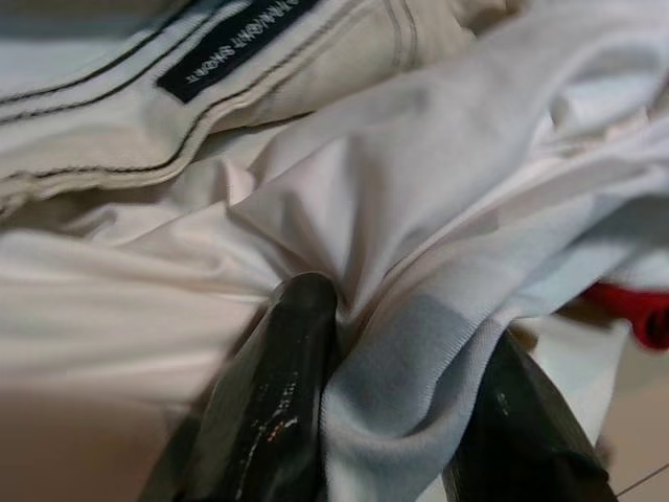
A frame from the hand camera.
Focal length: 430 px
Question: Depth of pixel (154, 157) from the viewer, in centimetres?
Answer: 10.7 centimetres

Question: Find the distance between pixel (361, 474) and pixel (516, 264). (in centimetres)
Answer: 4.2 centimetres

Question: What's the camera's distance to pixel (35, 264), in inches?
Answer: 3.4 inches

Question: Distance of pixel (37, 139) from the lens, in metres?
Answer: 0.096 metres

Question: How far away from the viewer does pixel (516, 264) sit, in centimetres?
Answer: 7.2 centimetres

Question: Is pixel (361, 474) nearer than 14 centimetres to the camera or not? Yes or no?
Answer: yes

